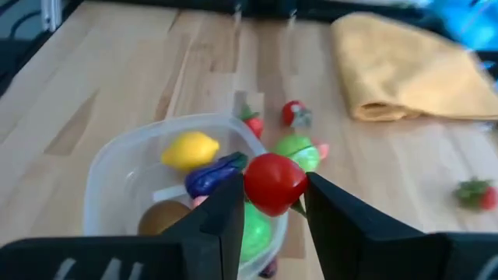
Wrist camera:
With a horizontal ruler's zero at the left edge of the photo, which has the smaller reading, the yellow lemon or the red strawberry at (476,191)?
the yellow lemon

Would a person facing the camera see the red strawberry at (476,191) to the left of the yellow lemon?
yes

